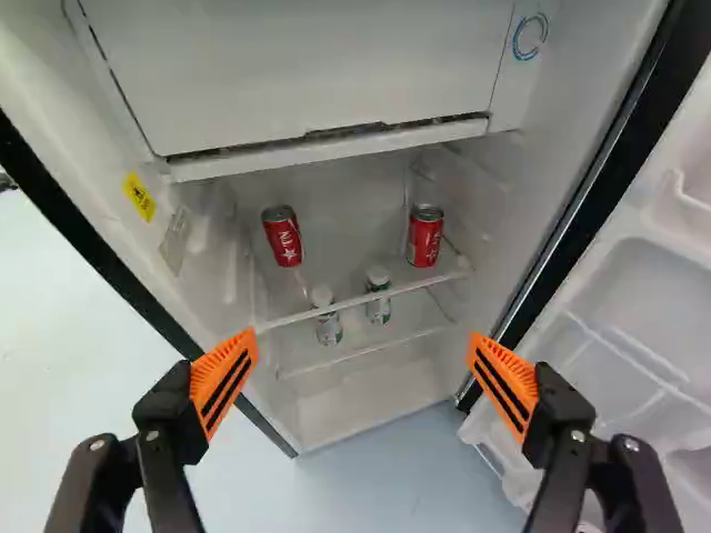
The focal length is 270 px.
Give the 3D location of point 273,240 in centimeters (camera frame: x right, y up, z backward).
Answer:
(-16.0, 6.5, -45.6)

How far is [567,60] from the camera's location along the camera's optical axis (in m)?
0.248

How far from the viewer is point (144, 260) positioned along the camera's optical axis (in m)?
0.199

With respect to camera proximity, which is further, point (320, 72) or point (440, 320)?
point (440, 320)

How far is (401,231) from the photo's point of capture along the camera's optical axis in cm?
69.0

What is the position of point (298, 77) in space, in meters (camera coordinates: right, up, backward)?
(-0.057, 0.167, -0.217)

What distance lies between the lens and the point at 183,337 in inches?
10.33

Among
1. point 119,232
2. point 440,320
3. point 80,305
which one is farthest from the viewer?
point 80,305

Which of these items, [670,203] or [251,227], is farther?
[251,227]

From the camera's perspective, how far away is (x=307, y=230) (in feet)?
2.038

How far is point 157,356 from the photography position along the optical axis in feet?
2.661

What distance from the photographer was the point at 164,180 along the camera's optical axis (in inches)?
9.65

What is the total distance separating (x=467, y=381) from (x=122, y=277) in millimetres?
665

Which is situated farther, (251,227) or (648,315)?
(251,227)

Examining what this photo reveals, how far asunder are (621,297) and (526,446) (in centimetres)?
21.6

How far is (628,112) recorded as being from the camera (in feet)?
0.737

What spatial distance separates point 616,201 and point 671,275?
0.289 ft

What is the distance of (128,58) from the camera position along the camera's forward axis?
17.3 cm

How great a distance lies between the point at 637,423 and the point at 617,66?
33.4 cm

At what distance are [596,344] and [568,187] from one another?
0.555 feet

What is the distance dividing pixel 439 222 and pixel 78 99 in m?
0.399

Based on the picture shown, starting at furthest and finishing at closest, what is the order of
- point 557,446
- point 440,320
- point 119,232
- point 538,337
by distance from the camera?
1. point 440,320
2. point 538,337
3. point 119,232
4. point 557,446

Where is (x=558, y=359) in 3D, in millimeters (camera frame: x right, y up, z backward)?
(224, -95, -308)
